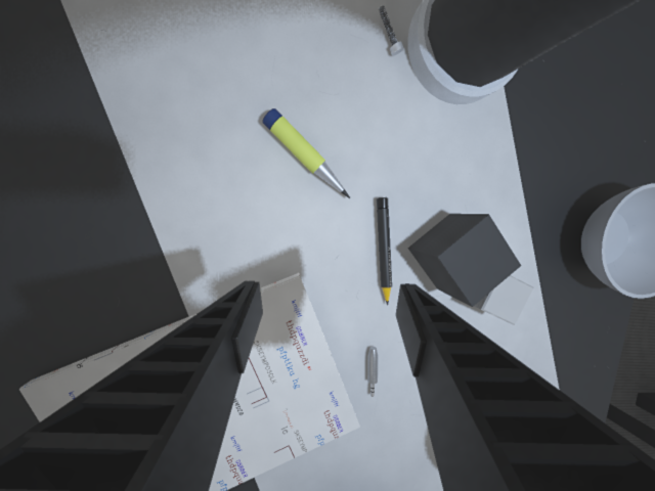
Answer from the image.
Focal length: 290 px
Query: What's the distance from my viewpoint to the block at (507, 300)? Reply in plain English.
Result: Estimated at 0.226m.
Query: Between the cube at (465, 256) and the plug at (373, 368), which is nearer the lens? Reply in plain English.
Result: The closer one is the cube.
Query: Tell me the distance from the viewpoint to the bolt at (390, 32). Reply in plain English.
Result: Estimated at 0.215m.
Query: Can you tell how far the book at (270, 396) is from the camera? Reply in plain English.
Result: Somewhere near 0.230m.
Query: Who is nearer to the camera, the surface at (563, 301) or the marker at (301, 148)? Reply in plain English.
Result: The marker at (301, 148) is in front.
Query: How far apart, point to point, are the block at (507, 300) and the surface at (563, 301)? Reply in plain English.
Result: They're about 0.103m apart.
